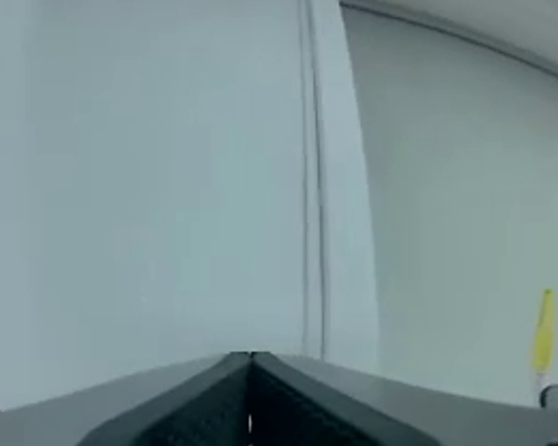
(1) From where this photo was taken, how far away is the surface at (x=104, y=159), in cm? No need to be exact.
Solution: 61 cm
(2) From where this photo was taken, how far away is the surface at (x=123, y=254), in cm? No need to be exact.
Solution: 56 cm
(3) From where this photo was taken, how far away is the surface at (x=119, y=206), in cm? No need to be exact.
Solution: 58 cm
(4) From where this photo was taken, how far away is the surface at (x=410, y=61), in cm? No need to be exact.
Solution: 120 cm
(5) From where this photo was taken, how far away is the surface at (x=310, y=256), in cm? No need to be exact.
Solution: 63 cm
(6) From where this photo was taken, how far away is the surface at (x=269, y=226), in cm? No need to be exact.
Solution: 64 cm
